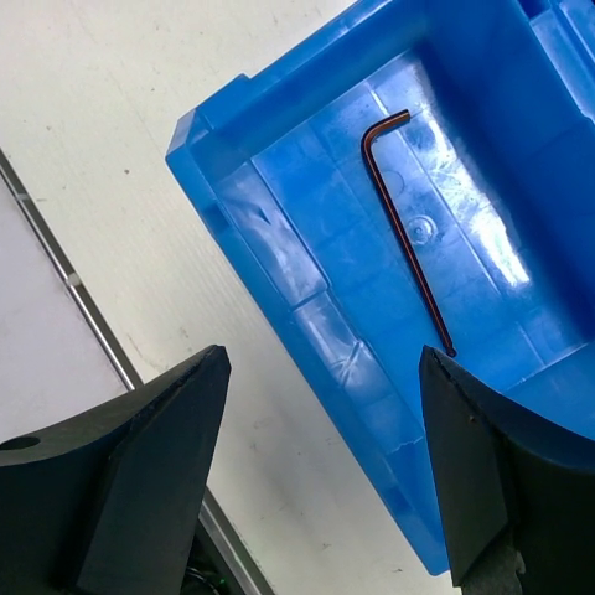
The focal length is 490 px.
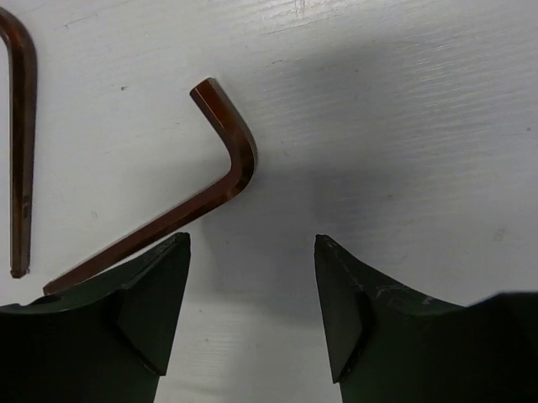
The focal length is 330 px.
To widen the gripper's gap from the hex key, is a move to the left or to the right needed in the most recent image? Right.
